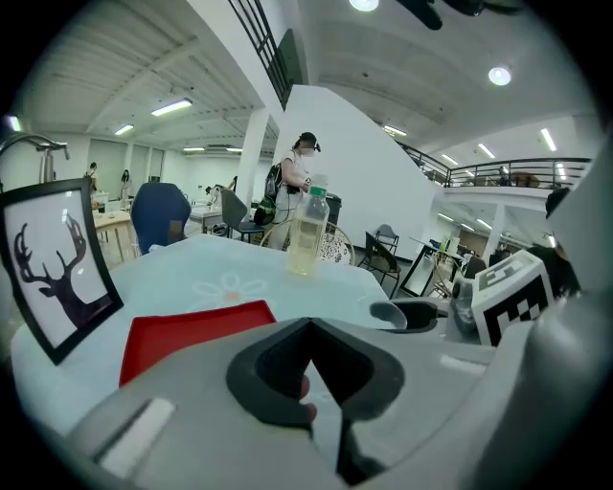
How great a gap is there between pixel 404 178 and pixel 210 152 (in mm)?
5644

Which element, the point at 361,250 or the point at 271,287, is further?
the point at 361,250

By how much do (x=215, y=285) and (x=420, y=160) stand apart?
6.08 metres

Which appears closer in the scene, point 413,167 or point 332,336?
point 332,336

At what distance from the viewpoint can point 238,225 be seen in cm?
135.7

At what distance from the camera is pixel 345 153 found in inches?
106.65

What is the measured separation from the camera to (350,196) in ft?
9.72

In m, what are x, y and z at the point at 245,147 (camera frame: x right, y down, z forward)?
(-1.019, -1.629, 2.004)

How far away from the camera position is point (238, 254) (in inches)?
15.30

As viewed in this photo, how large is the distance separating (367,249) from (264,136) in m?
4.19

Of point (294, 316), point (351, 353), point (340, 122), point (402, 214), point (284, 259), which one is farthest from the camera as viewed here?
point (402, 214)

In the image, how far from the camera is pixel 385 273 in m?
1.66

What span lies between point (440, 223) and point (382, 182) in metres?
4.74

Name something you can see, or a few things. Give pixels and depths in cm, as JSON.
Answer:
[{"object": "tray", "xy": [191, 329], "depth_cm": 14.4}]

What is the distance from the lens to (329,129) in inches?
101.31

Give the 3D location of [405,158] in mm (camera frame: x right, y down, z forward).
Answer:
(2229, -2015, 2624)

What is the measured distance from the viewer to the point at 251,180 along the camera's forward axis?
2.24 m

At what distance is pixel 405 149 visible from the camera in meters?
3.79
